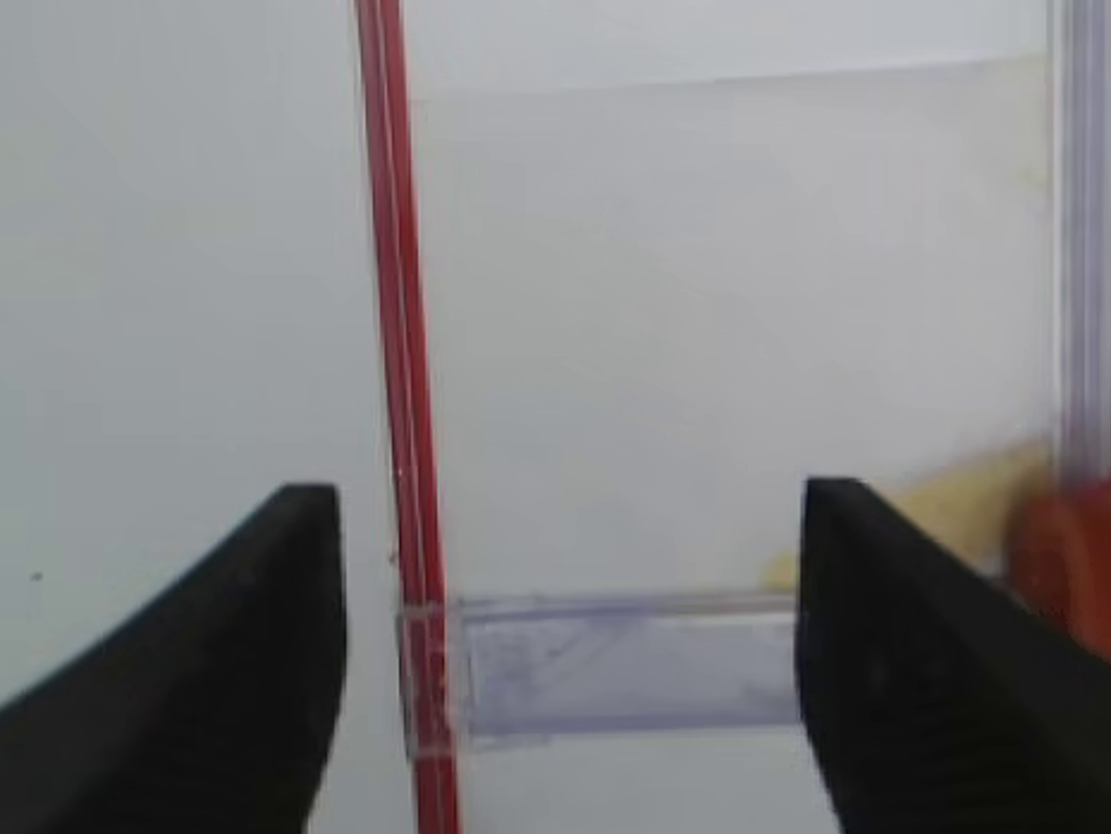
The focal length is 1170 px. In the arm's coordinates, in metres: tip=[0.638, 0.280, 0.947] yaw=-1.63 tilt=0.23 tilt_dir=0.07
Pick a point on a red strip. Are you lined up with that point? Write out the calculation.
Red strip: pixel (414, 493)
Where the gripper would land: (581, 309)
Gap right in the image ≈ -0.042 m
Gap up in the image ≈ -0.048 m
Image right, in the arm's axes = (cos(yaw), sin(yaw)) = (cos(-1.63), sin(-1.63)) = (-0.059, -0.998)
Image up, in the arm's axes = (-sin(yaw), cos(yaw)) = (0.998, -0.059)
Move = gap right · image right + gap up · image up = -0.042 · (-0.059, -0.998) + (-0.048) · (0.998, -0.059) = (-0.045, 0.045) m
Target = tip + move = (0.638, 0.280) + (-0.045, 0.045) = (0.593, 0.325) m
Distance to move = √((-0.045)² + 0.045²) = 0.064 m
Lined up (within 0.02 m)? 0.064 ≥ 0.02, so no
